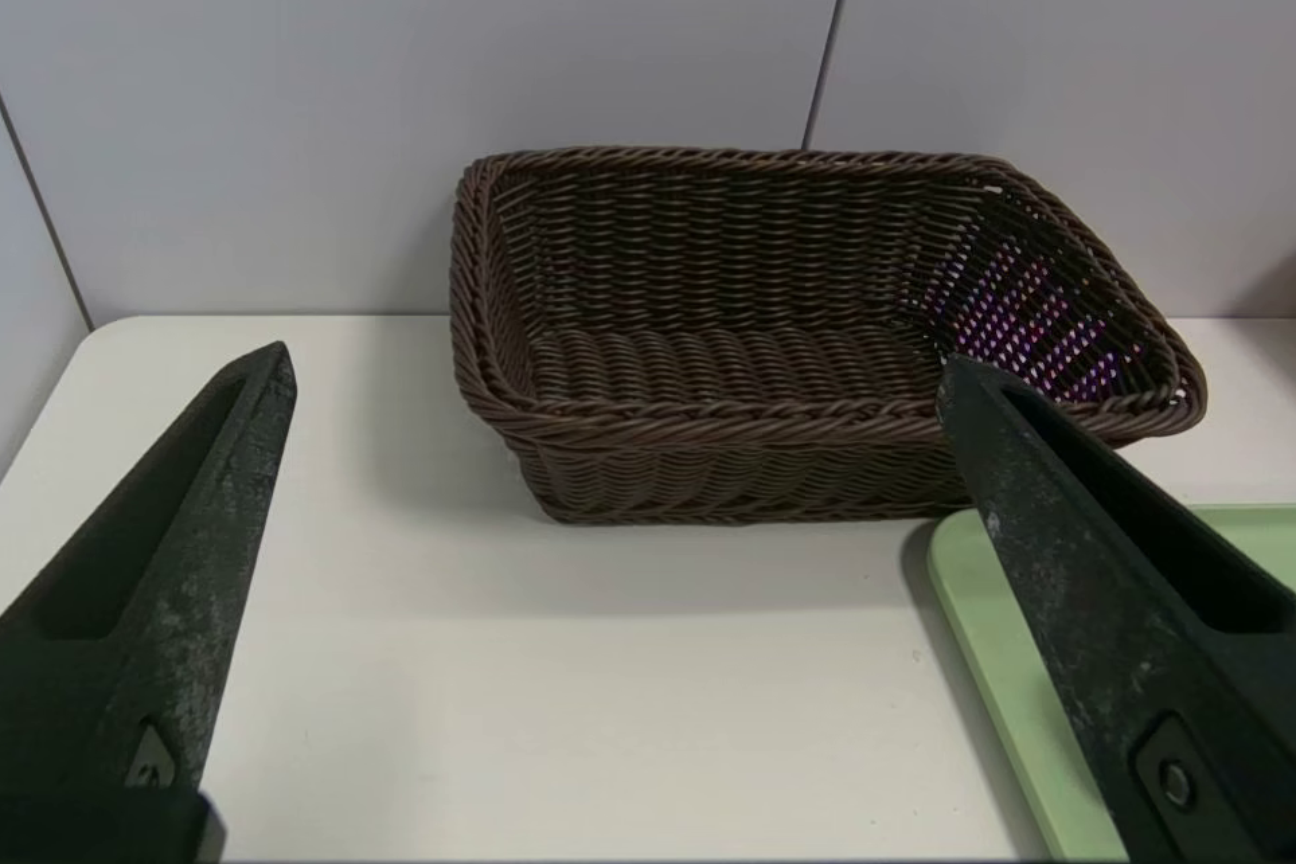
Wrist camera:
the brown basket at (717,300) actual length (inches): 12
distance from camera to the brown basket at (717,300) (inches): 19
